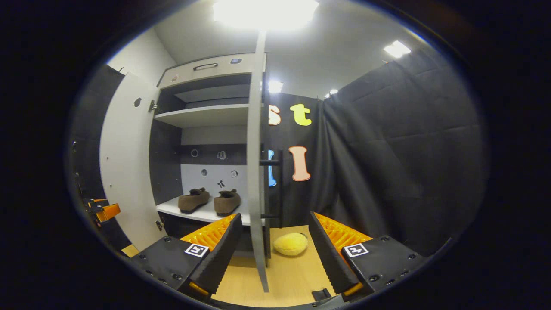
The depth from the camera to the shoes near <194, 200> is 451 millimetres.
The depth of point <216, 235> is 94 millimetres.
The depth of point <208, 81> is 446 millimetres.
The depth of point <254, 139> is 172 millimetres.
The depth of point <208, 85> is 482 millimetres.
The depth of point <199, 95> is 557 millimetres.
